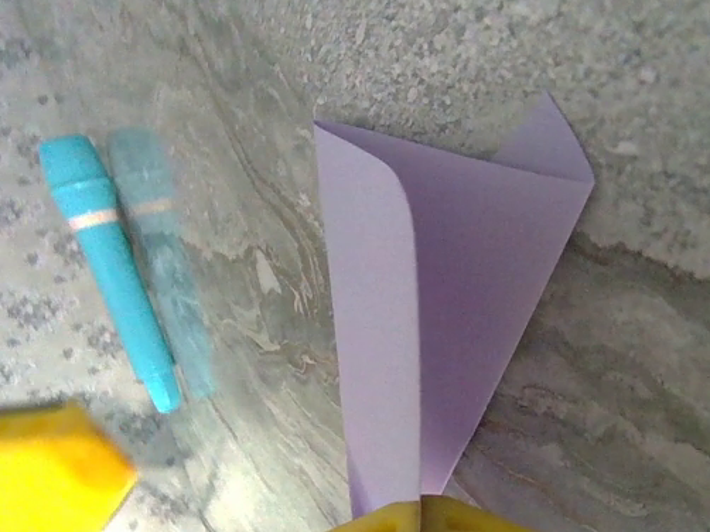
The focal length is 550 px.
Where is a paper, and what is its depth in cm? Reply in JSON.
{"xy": [446, 242], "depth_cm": 10.4}
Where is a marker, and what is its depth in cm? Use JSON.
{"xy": [81, 186], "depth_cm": 42.5}
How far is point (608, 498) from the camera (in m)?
0.098
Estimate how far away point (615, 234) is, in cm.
8.0
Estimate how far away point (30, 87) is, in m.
0.626
